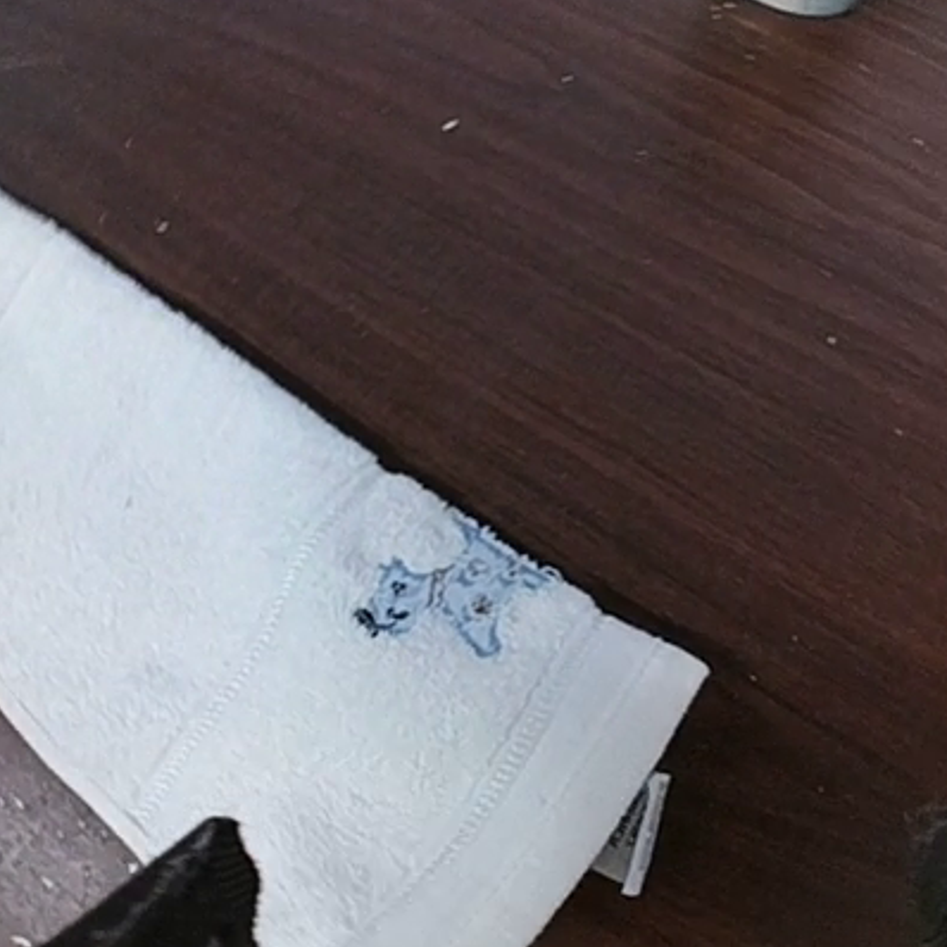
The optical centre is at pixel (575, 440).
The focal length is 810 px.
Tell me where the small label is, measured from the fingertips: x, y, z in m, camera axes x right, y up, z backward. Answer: [0.010, -0.047, -0.085]
